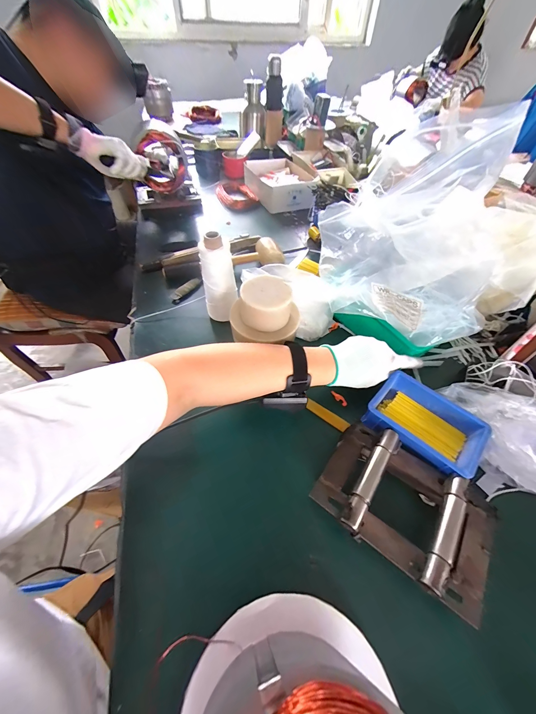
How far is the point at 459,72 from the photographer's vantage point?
1413 mm

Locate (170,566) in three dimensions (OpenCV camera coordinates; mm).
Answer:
(-113, 243, 306)

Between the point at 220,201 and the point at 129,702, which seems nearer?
the point at 129,702

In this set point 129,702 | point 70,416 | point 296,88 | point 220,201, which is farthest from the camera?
point 296,88

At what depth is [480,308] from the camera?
1.638 ft

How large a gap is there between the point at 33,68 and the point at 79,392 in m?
1.023

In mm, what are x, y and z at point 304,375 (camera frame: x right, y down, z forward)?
(50, 25, 361)

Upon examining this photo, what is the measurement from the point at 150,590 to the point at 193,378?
0.236 meters

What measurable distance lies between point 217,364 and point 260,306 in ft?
0.373

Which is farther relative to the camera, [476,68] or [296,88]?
[476,68]

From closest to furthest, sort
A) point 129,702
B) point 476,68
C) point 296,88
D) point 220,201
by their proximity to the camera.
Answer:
point 129,702, point 220,201, point 296,88, point 476,68

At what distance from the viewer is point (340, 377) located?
381 millimetres

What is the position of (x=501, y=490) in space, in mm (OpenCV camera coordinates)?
(331, 190, 374)

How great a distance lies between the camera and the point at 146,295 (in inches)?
23.73

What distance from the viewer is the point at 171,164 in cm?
82.5

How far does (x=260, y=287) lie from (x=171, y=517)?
0.329 meters

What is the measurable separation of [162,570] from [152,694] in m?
0.091

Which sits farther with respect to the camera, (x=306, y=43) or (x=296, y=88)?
(x=306, y=43)

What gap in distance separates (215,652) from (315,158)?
1418 millimetres

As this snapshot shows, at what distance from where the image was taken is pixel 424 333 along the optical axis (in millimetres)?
456

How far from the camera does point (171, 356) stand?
30.8 centimetres

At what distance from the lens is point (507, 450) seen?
345 mm

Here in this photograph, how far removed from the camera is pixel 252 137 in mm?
959
